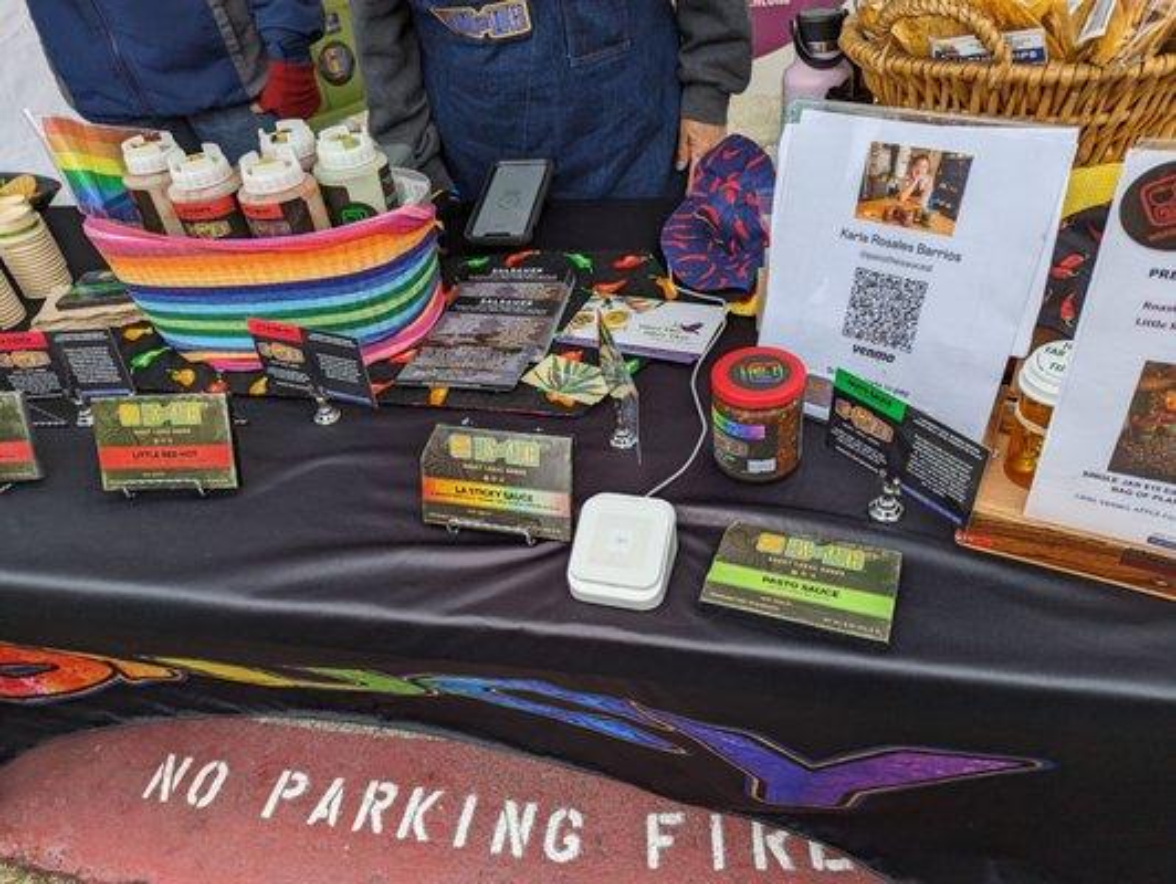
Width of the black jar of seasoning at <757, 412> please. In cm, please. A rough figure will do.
about 7 centimetres
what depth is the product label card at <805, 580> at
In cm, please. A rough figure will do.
about 90 centimetres
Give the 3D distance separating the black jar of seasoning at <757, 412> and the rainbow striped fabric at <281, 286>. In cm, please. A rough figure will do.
about 43 centimetres
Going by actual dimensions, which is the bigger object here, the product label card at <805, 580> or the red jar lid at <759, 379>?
the product label card
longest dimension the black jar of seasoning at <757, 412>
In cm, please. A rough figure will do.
about 10 centimetres
